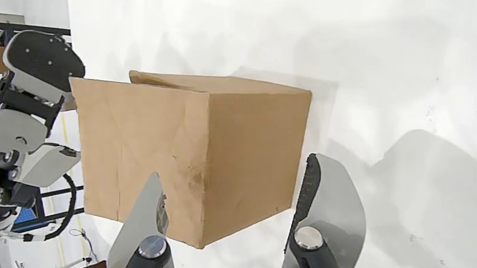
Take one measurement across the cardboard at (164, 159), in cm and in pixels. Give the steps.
Actual span ≈ 12.9 cm
Endpoints: (82, 155), (298, 166)
Span in the image = √((298 - 82)² + (166 - 155)²) = 216 px
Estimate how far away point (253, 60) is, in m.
0.206
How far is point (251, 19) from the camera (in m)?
0.200
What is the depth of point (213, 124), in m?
0.126
